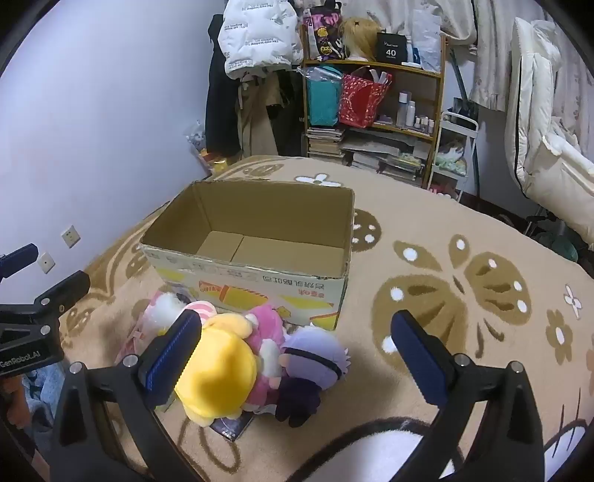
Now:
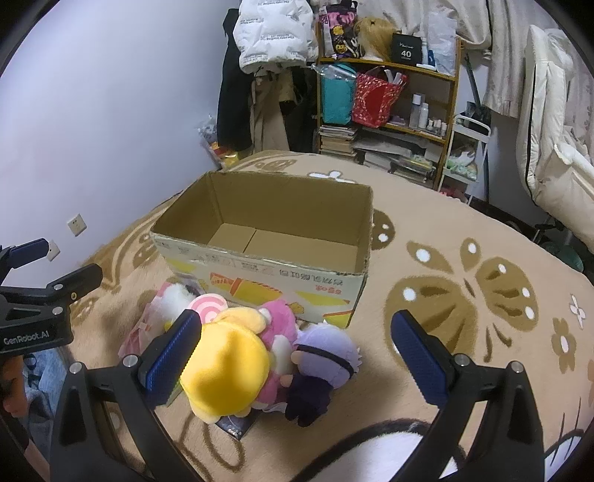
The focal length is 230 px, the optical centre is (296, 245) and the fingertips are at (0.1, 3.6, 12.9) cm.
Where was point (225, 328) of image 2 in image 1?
[214, 334]
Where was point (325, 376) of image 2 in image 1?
[313, 378]
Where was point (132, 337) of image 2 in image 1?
[128, 345]
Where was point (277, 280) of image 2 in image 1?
[262, 286]
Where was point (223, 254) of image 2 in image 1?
[209, 263]
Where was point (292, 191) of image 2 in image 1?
[277, 197]
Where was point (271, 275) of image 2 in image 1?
[256, 281]
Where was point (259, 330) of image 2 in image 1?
[245, 335]
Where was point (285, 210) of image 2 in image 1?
[271, 215]
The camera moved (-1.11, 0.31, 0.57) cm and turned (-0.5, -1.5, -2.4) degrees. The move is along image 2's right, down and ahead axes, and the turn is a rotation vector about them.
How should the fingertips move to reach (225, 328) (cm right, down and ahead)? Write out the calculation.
Same point in image 1: (214, 334)
Lens distortion: too large to triangulate
Estimated depth ≈ 17.1 cm
Right of the camera ≈ -5.7 cm
Down from the camera ≈ 6.7 cm
Offset = (right, down, depth) - fingertips = (-5.7, 6.7, 17.1) - (0.1, 3.6, 12.9) = (-5.8, 3.1, 4.2) cm
Would the fingertips close on that exact spot? no
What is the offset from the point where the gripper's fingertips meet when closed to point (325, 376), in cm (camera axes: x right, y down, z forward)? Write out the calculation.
Same point in image 1: (313, 378)
Lens distortion: too large to triangulate
Estimated depth ≈ 18.5 cm
Right of the camera ≈ 2.6 cm
Down from the camera ≈ 12.0 cm
Offset = (right, down, depth) - fingertips = (2.6, 12.0, 18.5) - (0.1, 3.6, 12.9) = (2.5, 8.4, 5.6) cm
Would the fingertips close on that exact spot? no
